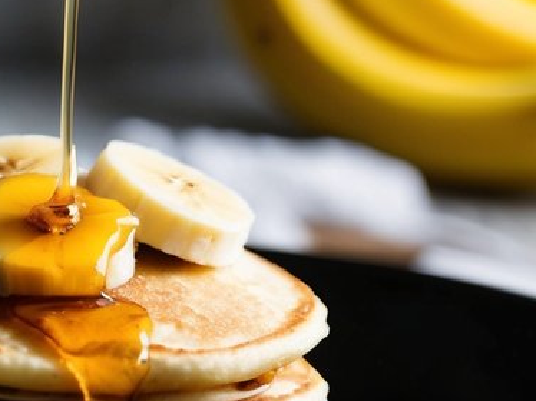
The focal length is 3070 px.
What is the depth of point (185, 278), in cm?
61.2
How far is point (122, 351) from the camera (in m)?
0.574
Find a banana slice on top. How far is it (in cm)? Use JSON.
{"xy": [172, 204], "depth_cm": 61.0}
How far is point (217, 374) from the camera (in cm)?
58.2
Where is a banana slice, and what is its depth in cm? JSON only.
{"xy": [55, 251], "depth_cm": 59.0}
